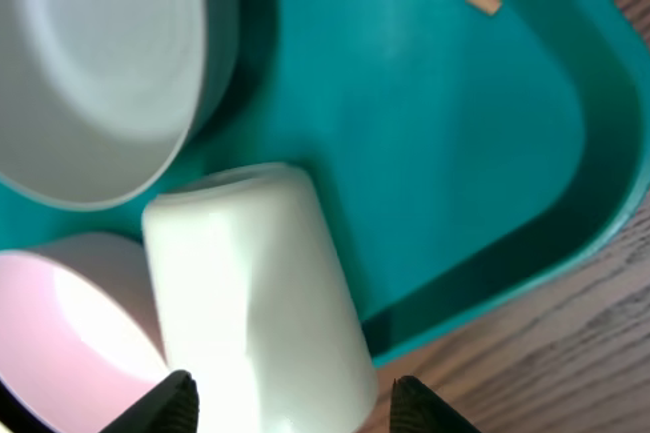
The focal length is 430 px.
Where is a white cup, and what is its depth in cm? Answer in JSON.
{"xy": [257, 315], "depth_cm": 12.8}
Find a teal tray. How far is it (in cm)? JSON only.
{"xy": [468, 121], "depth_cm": 13.8}
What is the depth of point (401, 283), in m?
0.17
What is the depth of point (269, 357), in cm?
12.9
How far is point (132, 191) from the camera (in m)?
0.14
